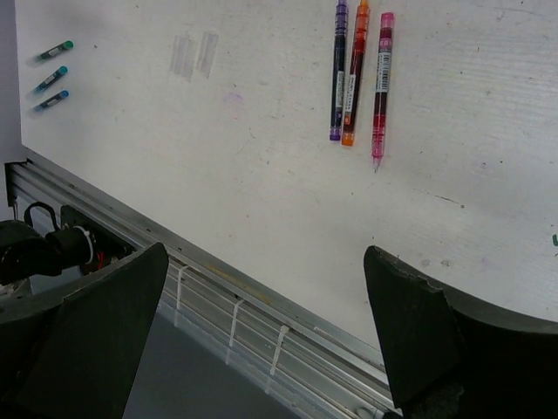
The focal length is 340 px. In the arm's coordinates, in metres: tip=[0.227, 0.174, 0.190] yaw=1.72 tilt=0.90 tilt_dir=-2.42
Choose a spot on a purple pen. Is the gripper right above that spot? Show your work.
Purple pen: pixel (336, 121)
Going straight down, the gripper lands at: (386, 205)
Gap right in the picture ~ -0.045 m
Gap up in the picture ~ 0.071 m
Picture right, in the arm's axes = (cos(yaw), sin(yaw)) = (cos(1.72), sin(1.72)) = (-0.149, 0.989)
Picture up, in the arm's axes = (-sin(yaw), cos(yaw)) = (-0.989, -0.149)
Move = gap right * picture right + gap up * picture up = -0.045 * (-0.149, 0.989) + 0.071 * (-0.989, -0.149) = (-0.064, -0.055) m
New position = tip + move = (0.227, 0.174) + (-0.064, -0.055) = (0.163, 0.119) m
Distance to move = sqrt((-0.064)**2 + (-0.055)**2) = 0.084 m
Lined up (within 0.02 m)? 0.084 >= 0.02, so no
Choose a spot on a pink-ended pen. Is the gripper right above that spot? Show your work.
Pink-ended pen: pixel (388, 19)
Going straight down, the gripper lands at: (386, 205)
Gap right in the picture ~ -0.002 m
Gap up in the picture ~ 0.146 m
Picture right, in the arm's axes = (cos(yaw), sin(yaw)) = (cos(1.72), sin(1.72)) = (-0.149, 0.989)
Picture up, in the arm's axes = (-sin(yaw), cos(yaw)) = (-0.989, -0.149)
Move = gap right * picture right + gap up * picture up = -0.002 * (-0.149, 0.989) + 0.146 * (-0.989, -0.149) = (-0.144, -0.024) m
New position = tip + move = (0.227, 0.174) + (-0.144, -0.024) = (0.083, 0.150) m
Distance to move = sqrt((-0.144)**2 + (-0.024)**2) = 0.146 m
Lined up (within 0.02 m)? 0.146 >= 0.02, so no
